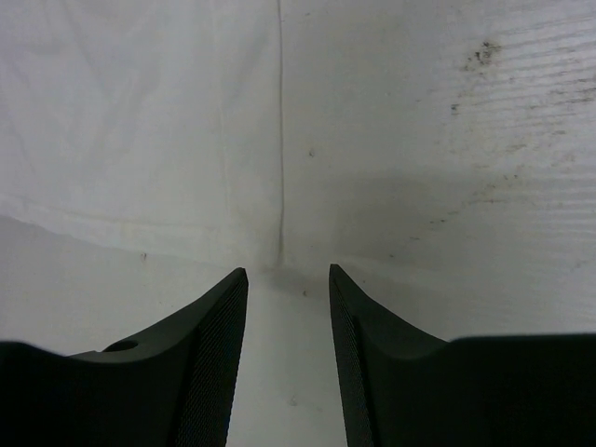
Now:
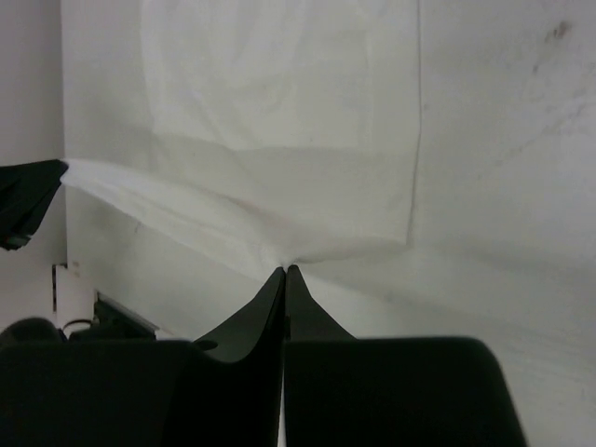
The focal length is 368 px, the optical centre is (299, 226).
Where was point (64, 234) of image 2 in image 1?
out of view
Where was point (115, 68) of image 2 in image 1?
out of view
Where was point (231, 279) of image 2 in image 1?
hidden
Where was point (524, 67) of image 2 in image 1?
[440, 105]
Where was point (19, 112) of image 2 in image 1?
out of view
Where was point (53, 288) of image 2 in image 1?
out of view
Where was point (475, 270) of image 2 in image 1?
hidden
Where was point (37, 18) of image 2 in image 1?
out of view
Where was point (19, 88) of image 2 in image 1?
out of view
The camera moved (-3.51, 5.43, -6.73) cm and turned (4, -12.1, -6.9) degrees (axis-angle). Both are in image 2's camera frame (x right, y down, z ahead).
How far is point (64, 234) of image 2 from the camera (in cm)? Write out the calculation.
In image 1: out of view, so can't triangulate
Depth by eye ≈ 72.3 cm
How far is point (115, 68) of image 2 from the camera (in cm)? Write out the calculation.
In image 1: out of view, so can't triangulate
Depth by eye ≈ 48.4 cm
